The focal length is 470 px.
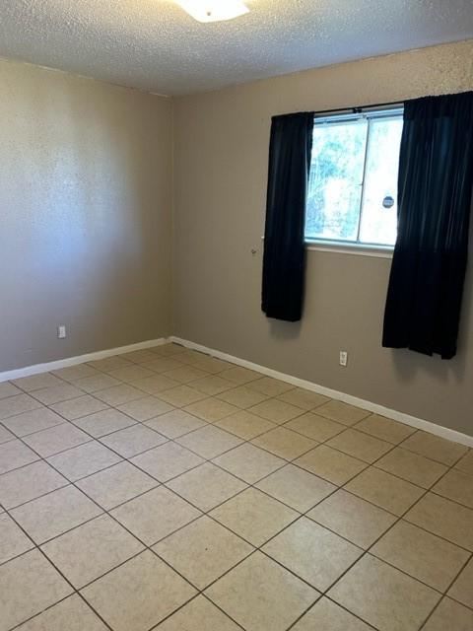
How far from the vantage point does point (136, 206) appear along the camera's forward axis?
437 centimetres

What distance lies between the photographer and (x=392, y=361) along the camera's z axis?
3262 mm

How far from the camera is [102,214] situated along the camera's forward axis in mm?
4129

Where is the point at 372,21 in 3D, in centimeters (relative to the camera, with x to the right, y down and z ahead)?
(72, -154, 246)

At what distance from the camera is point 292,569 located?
191 centimetres

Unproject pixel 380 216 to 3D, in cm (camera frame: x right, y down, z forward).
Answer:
(99, -68, 322)

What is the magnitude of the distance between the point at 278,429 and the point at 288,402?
0.45m

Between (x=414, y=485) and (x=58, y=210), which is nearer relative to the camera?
(x=414, y=485)

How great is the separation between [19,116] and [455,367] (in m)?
3.55

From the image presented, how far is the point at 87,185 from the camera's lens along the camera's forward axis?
398 cm

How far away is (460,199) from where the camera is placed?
274 cm

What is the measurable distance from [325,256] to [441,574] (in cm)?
219

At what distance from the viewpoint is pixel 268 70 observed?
3.43 metres

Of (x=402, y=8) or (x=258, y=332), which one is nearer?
(x=402, y=8)

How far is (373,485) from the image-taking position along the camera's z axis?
2.51m

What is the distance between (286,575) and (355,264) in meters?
2.13

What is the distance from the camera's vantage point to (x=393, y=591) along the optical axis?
182 centimetres

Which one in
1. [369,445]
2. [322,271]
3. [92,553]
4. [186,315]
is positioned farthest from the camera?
[186,315]

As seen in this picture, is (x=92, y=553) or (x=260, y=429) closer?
(x=92, y=553)

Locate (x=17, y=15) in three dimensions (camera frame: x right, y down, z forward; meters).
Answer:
(-1.18, -1.61, 2.52)

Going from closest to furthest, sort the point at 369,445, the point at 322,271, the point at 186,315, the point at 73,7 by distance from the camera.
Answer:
the point at 73,7, the point at 369,445, the point at 322,271, the point at 186,315

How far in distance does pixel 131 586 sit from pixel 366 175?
2785mm

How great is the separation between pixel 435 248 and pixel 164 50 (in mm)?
2136
